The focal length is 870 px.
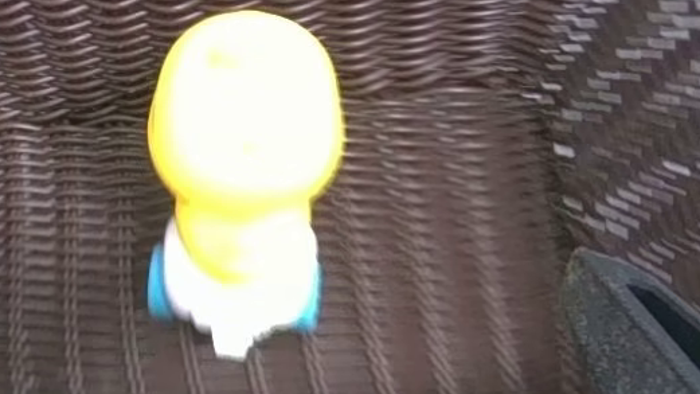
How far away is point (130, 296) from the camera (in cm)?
31.1

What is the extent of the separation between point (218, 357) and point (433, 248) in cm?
9.0

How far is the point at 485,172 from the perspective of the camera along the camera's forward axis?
347 mm

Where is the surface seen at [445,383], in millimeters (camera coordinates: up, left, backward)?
(-66, -33, -313)

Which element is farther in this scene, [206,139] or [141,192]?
[141,192]

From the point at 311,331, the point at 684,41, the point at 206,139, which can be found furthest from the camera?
the point at 311,331

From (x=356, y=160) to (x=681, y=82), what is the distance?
11.3 cm

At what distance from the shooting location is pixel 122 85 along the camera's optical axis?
331 millimetres

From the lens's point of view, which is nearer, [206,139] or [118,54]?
[206,139]

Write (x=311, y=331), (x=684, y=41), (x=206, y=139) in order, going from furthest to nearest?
(x=311, y=331) > (x=684, y=41) > (x=206, y=139)

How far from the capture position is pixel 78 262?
0.31 meters

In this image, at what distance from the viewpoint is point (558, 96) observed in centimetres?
34.6

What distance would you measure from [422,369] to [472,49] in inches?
4.83

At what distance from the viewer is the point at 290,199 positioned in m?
0.23

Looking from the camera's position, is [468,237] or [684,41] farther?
[468,237]

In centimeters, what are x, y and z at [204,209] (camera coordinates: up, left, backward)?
(-0.3, 3.9, -22.8)

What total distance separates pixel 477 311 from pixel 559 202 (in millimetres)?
52

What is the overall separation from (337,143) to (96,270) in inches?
5.03

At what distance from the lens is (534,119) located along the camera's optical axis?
0.36 m

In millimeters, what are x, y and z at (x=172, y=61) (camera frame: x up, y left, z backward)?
(34, 45, -221)

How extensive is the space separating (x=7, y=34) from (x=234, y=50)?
12.7 cm

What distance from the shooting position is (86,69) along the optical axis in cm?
32.2

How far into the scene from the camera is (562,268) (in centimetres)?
33.4
